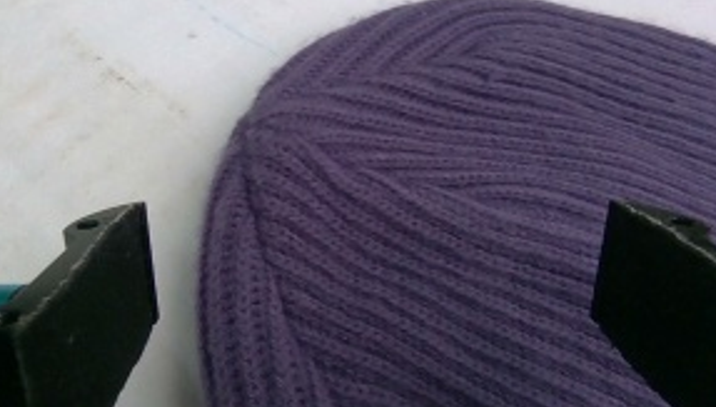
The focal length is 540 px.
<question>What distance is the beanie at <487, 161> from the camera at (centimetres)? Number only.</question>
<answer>14.7</answer>
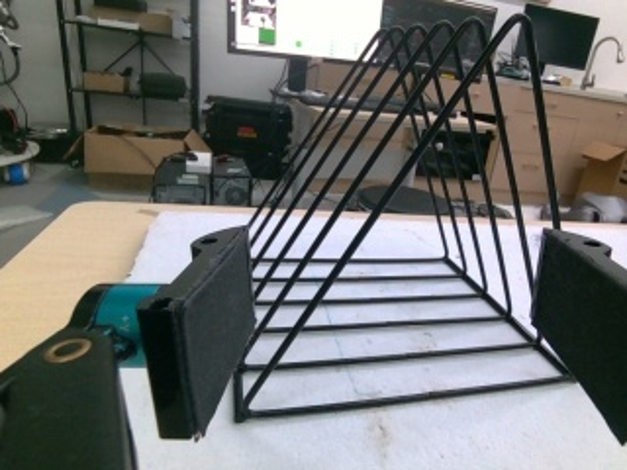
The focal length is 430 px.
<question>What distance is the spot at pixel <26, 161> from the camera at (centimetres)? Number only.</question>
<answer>247.8</answer>
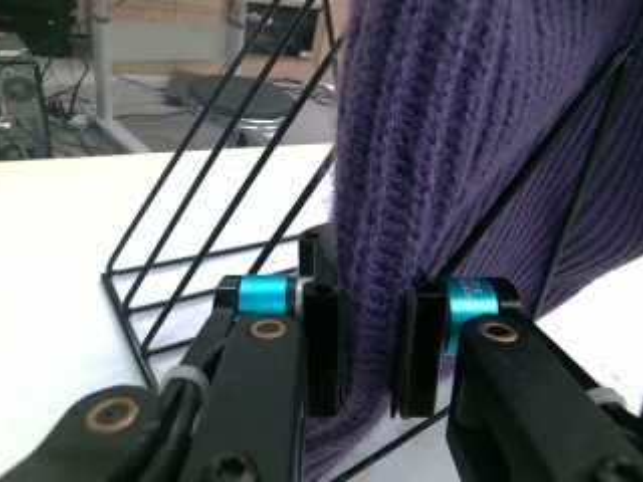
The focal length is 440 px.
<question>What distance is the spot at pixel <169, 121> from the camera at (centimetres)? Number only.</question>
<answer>200.6</answer>
